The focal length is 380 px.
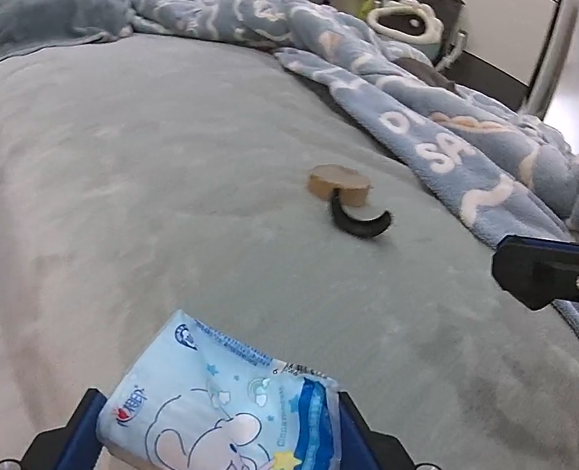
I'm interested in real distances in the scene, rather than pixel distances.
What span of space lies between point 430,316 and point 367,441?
0.167 metres

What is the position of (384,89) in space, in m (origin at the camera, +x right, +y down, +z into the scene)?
(0.155, -0.231, 0.558)

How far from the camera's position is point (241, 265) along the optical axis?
227 millimetres

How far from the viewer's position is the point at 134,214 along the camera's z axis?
24.8cm

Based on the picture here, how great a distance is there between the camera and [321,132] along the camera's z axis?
456mm

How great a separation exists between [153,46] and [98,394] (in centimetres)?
83.3

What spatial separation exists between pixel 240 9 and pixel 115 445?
991 mm

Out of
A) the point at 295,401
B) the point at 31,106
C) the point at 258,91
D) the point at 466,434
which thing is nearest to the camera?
the point at 295,401

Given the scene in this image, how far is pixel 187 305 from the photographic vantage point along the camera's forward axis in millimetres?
194

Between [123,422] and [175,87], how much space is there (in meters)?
0.493

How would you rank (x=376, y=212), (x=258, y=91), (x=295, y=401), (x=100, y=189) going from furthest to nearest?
(x=258, y=91) → (x=376, y=212) → (x=100, y=189) → (x=295, y=401)

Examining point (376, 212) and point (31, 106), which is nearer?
point (376, 212)

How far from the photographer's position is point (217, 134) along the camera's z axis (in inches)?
14.95

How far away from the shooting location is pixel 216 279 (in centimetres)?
21.4

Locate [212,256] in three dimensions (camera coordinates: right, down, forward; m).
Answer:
(-0.047, 0.013, 0.227)

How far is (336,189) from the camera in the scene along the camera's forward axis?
297 mm

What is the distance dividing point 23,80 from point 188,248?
0.504m

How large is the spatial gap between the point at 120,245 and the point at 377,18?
2.070m

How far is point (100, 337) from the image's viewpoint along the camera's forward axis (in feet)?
0.575

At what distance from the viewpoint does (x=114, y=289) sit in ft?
0.644

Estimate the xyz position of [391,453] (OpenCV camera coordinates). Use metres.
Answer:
(0.028, 0.053, 0.082)

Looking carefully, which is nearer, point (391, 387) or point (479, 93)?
point (391, 387)

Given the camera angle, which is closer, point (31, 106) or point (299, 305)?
point (299, 305)
